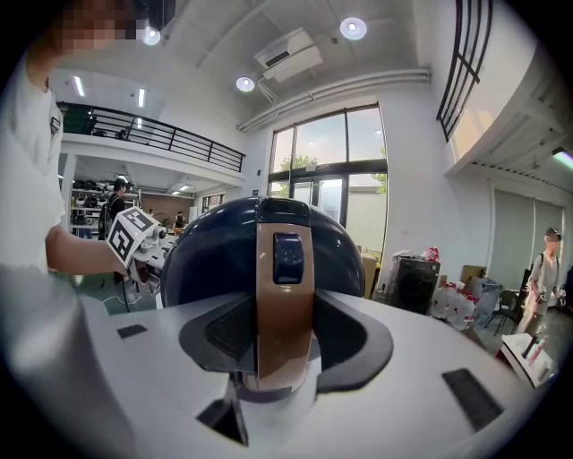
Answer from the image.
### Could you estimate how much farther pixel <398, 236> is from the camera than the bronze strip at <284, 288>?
The distance from the camera to pixel <398, 236> exceeds that to the bronze strip at <284, 288> by 2.19 meters.

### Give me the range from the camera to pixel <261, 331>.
The distance from the camera to pixel <261, 331> is 0.07 meters.

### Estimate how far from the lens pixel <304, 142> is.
The distance from the camera to pixel <304, 142> comes out to 3.89 meters.

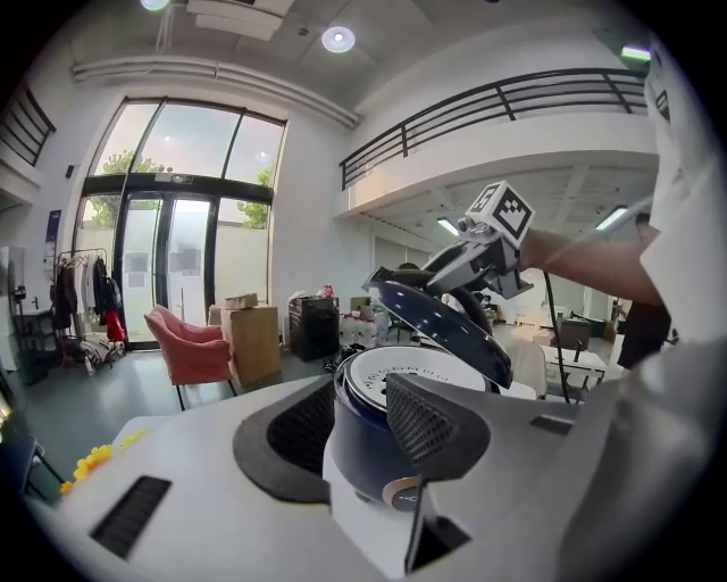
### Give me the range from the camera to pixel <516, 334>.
The distance from the camera to pixel <516, 334> is 3.92 meters.

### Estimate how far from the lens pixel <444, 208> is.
The distance from the camera to pixel <444, 208> comes out to 3.15 meters.

